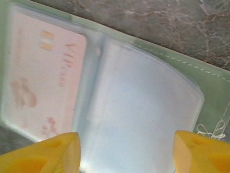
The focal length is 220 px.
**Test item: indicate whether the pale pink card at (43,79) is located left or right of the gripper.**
left

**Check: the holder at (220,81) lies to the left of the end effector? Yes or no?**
no

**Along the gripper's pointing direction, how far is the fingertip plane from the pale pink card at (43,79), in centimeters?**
5.7 centimeters

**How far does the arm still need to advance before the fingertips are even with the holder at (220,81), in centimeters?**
2.7 centimeters

